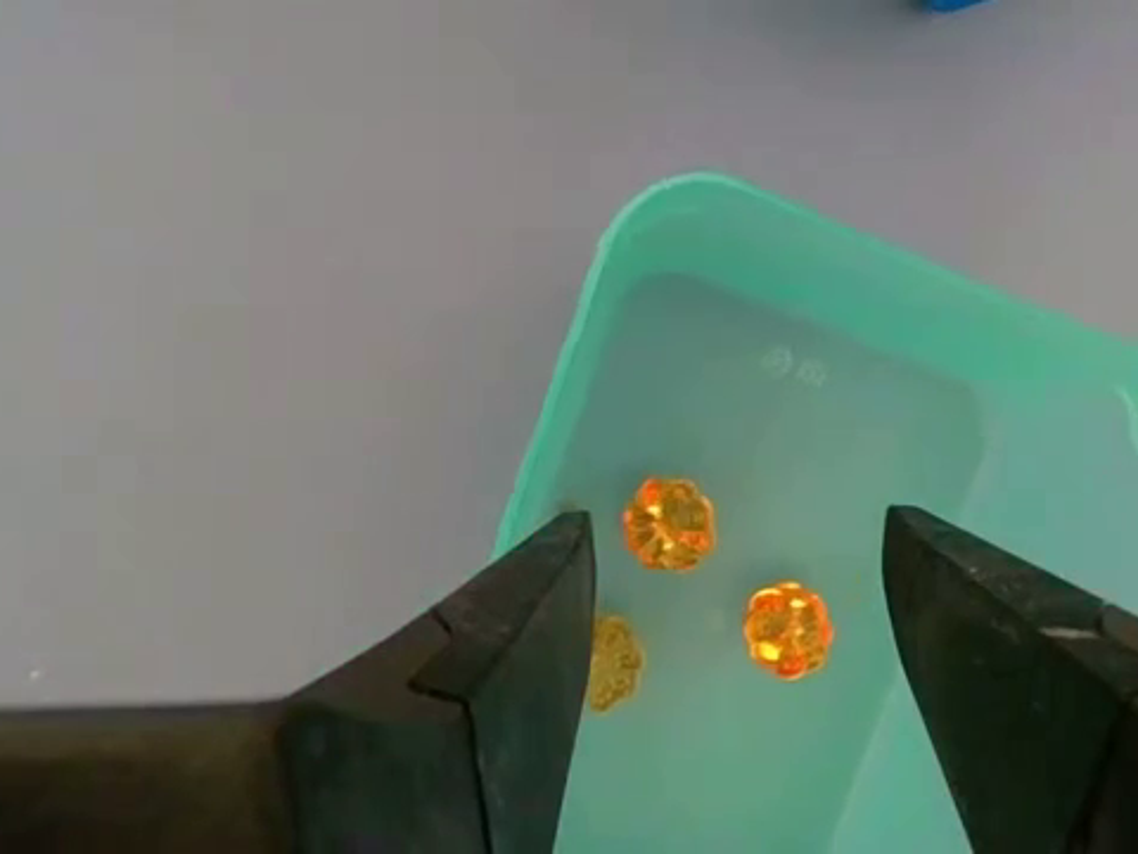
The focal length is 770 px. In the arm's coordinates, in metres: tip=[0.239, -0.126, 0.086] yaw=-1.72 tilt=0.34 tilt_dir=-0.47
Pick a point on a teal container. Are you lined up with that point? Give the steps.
Teal container: at (795, 368)
Spot straight below the gripper: (670, 492)
Error right in the picture ≈ 0.033 m
Error up in the picture ≈ 0.030 m
Picture right, in the arm's axes = (cos(yaw), sin(yaw)) = (cos(-1.72), sin(-1.72)) = (-0.149, -0.989)
Picture up, in the arm's axes = (-sin(yaw), cos(yaw)) = (0.989, -0.149)
Move = error right · picture right + error up · picture up = 0.033 · (-0.149, -0.989) + 0.030 · (0.989, -0.149) = (0.025, -0.037) m
New position = tip + move = (0.239, -0.126) + (0.025, -0.037) = (0.264, -0.163) m
Length of the move = √(0.025² + (-0.037)²) = 0.045 m
Lined up (within 0.02 m)? 0.045 ≥ 0.02, so no
